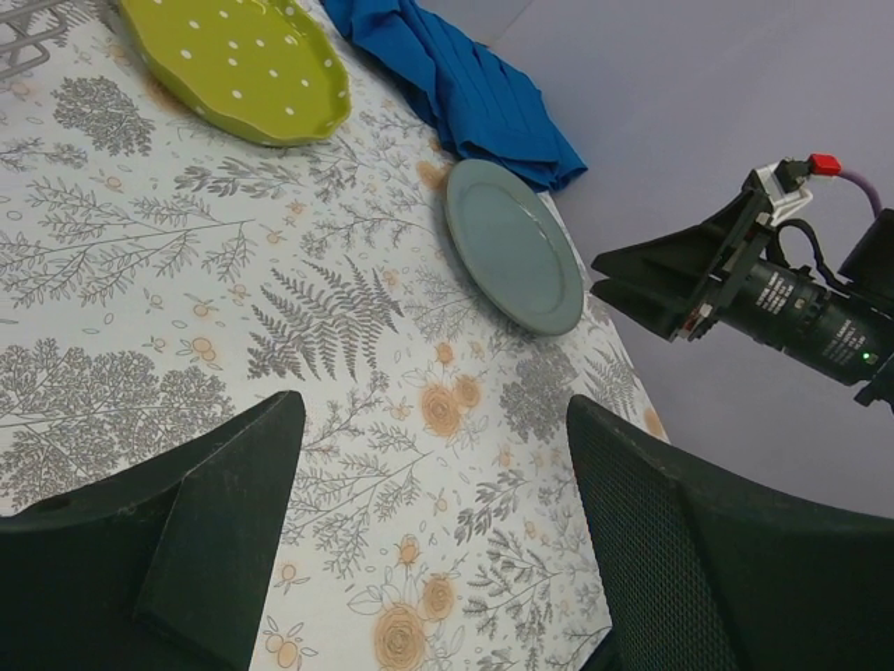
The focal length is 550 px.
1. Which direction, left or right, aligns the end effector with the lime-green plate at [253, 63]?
left
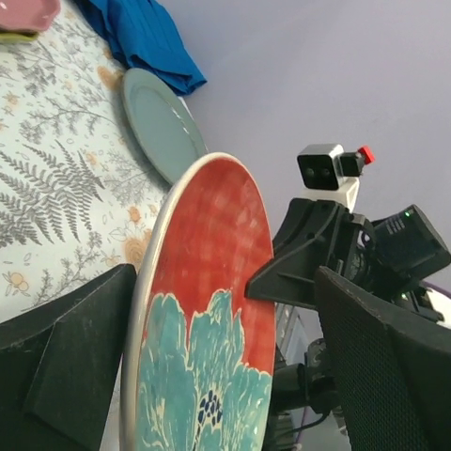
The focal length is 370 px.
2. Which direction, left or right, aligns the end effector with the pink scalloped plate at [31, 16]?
left
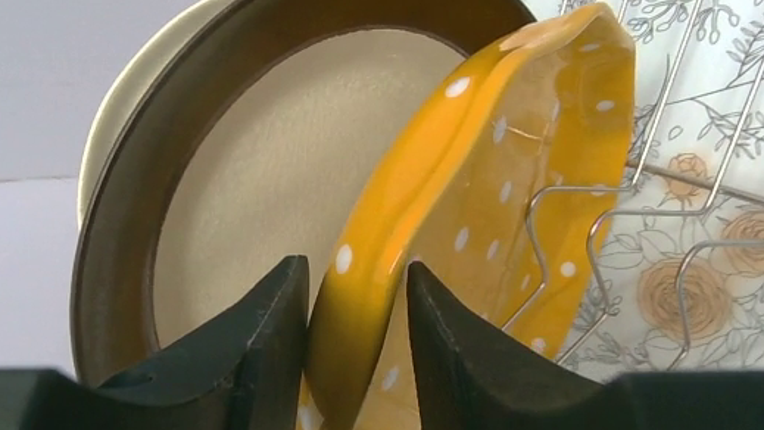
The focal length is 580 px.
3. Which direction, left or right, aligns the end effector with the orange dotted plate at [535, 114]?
right
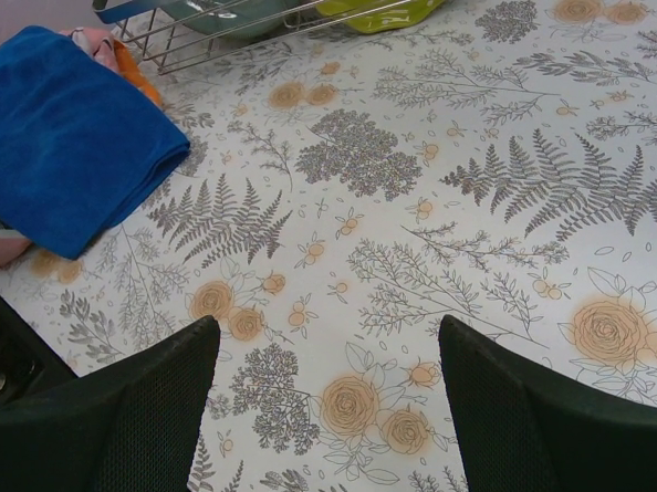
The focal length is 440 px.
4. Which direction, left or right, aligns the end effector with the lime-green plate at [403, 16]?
right
